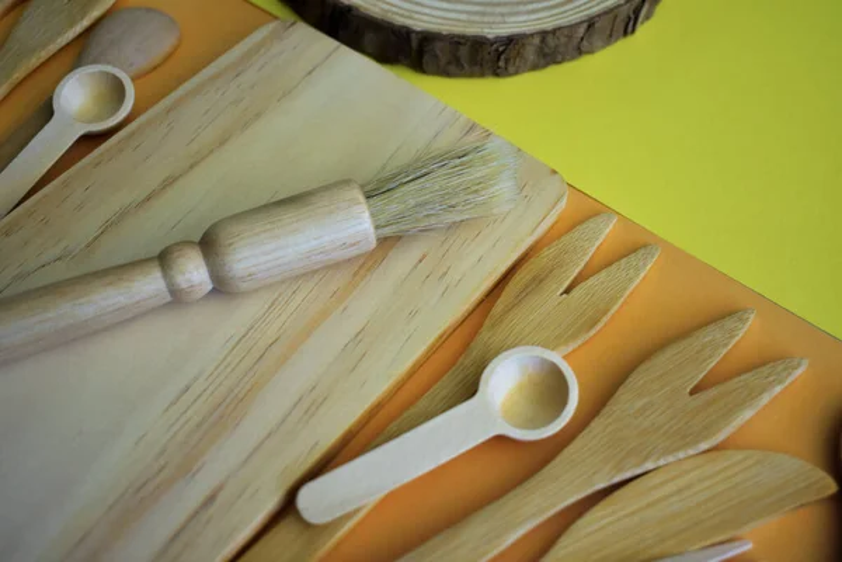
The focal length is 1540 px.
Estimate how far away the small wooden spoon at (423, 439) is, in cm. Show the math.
Edge pixels: (295, 496), (577, 386)
Real span across the line of sight ~ 8.0 cm
Apparent span = sqrt((577 - 295)**2 + (496 - 386)**2) = 303 px
Distance from the camera = focal length * real span / apparent span = 1540 * 8.0 / 303 = 40.7 cm
